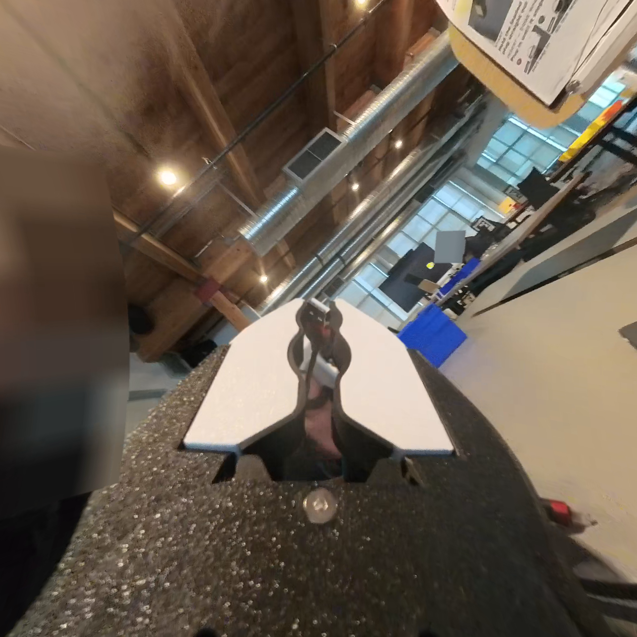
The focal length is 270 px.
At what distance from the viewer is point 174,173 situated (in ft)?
8.694

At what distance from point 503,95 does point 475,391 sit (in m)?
0.414

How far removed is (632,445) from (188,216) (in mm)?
3610

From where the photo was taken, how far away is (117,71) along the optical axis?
1861 mm

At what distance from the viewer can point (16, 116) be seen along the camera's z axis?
5.495 ft

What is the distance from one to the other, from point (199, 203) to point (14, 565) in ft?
11.270

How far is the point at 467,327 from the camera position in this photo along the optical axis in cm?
63.1

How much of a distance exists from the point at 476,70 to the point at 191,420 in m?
0.568

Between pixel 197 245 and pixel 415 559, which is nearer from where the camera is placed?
pixel 415 559

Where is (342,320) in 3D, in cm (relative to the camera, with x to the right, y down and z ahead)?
(1.0, 0.1, 10.7)

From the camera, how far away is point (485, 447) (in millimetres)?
62

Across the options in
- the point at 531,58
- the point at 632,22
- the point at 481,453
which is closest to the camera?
the point at 481,453

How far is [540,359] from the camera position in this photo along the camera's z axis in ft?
0.868

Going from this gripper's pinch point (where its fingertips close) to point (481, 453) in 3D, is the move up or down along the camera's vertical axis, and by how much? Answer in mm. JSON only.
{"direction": "down", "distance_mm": 41}

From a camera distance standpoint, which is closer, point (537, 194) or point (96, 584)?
point (96, 584)

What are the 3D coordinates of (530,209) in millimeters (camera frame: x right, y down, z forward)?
(3831, -1968, 4841)

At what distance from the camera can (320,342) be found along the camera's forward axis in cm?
15.6

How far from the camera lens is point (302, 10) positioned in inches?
90.87

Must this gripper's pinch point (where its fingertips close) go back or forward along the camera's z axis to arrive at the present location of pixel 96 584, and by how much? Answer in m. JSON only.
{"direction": "back", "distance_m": 0.104}

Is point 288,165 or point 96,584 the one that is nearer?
point 96,584

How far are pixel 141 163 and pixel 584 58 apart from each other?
299.6 cm

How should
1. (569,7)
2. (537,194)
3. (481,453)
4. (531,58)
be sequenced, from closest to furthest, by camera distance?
1. (481,453)
2. (569,7)
3. (531,58)
4. (537,194)

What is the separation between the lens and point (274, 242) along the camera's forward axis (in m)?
3.167

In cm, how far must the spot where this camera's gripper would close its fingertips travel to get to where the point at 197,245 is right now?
380.9

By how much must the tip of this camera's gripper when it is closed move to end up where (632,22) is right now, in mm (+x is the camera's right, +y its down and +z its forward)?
(278, -251, 93)

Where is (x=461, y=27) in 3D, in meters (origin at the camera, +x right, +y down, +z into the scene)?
(0.199, -0.405, 0.372)

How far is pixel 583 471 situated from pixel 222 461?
7.52 inches
